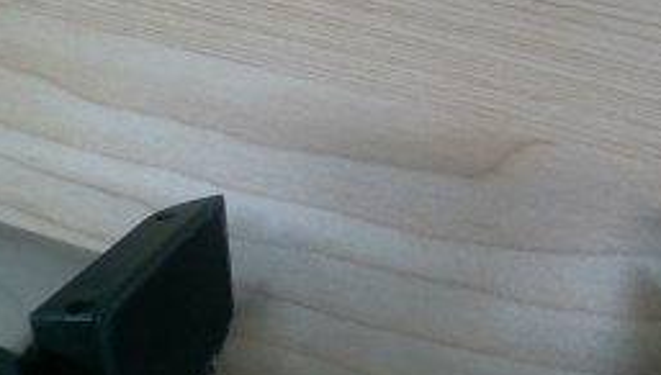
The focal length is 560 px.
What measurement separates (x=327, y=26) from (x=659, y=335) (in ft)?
0.312

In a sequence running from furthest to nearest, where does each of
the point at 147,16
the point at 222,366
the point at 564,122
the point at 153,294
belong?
1. the point at 147,16
2. the point at 564,122
3. the point at 222,366
4. the point at 153,294

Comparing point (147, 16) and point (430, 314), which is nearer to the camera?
point (430, 314)

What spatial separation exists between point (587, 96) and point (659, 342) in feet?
0.180

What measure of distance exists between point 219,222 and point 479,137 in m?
0.057

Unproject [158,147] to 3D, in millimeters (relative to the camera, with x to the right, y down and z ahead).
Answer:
(-35, -8, 122)

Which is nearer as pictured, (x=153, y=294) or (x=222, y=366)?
(x=153, y=294)

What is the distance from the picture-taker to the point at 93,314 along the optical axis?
65mm

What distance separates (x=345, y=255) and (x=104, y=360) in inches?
1.97

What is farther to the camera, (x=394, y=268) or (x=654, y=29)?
(x=654, y=29)

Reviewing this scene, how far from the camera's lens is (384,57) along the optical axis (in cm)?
12.6

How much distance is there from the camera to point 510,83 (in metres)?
0.121

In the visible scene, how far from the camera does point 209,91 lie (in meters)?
0.128

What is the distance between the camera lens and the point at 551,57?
0.399ft

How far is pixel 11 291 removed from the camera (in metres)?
0.102

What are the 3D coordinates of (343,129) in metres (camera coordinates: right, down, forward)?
(0.003, -0.012, 0.120)

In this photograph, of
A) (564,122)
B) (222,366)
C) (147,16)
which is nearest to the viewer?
(222,366)

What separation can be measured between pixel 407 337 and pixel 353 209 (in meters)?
0.028

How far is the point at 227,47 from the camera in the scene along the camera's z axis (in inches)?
5.23

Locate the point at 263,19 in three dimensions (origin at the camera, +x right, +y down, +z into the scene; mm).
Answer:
(-15, -40, 136)

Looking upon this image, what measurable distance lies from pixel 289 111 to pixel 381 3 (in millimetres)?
37

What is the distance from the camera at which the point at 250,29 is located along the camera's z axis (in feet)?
0.442

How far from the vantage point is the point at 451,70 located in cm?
12.3
